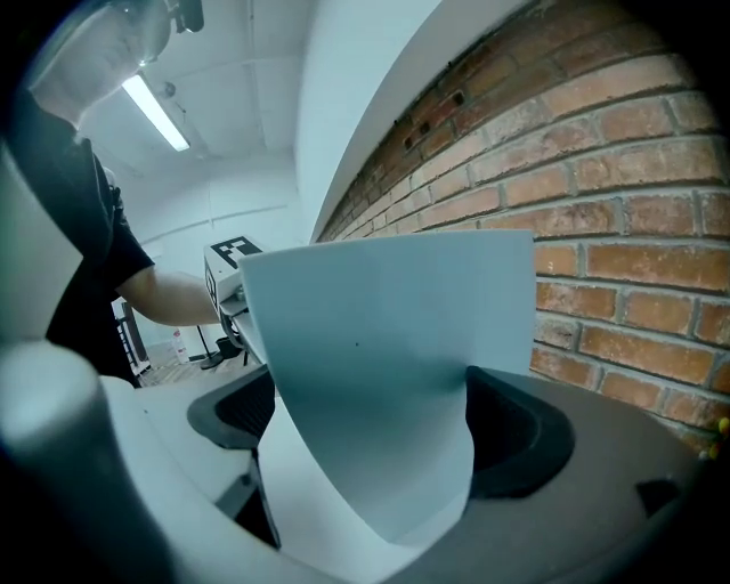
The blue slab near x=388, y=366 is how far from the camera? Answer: around 6.6 cm
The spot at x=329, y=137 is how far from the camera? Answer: around 58.8 cm
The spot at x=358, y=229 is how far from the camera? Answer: around 89.3 cm
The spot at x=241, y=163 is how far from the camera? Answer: around 203.4 cm
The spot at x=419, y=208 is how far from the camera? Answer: around 44.3 cm
